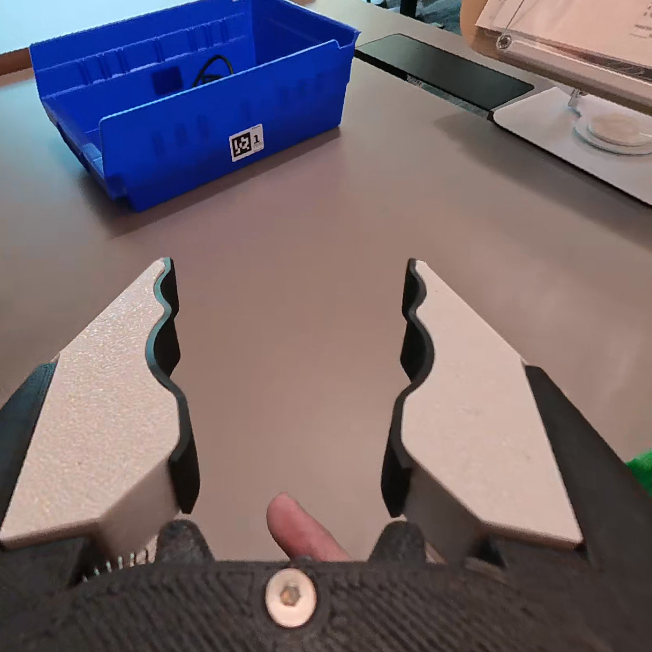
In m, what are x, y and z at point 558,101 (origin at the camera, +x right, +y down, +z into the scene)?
(0.280, -0.278, 0.537)

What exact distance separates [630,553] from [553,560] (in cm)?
1.1

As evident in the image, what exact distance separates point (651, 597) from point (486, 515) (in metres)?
0.02

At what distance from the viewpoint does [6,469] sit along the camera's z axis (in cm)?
6.5

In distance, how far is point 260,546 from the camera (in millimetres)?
244

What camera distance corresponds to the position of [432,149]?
48.0 cm

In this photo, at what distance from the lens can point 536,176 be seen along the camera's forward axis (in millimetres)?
451

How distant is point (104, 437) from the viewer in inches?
2.80

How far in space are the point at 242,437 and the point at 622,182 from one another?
43.3 cm

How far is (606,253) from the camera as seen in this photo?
1.266ft

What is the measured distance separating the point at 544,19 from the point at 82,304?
0.47 metres

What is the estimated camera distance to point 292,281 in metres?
0.36

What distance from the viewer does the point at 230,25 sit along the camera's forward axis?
1.713 feet

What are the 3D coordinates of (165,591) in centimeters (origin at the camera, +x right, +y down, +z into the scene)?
(-1.9, 3.1, 5.1)

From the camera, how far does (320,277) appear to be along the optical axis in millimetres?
363

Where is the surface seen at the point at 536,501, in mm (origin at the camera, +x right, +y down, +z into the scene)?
(30, 25, 69)
